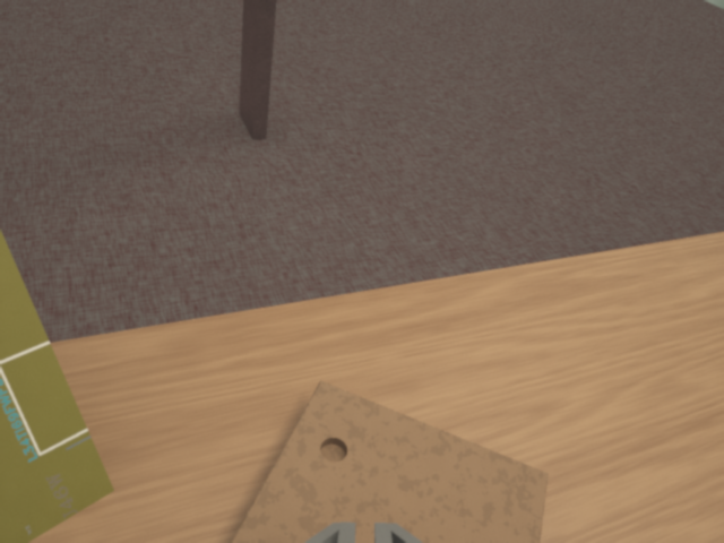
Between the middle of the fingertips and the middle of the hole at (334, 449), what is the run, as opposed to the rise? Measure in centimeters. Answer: 4
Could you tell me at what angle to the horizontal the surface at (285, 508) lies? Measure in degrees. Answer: 0
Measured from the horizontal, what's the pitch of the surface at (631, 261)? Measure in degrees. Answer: 0
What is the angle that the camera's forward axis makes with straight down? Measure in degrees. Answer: 50
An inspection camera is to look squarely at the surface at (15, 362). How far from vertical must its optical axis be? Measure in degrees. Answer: 53
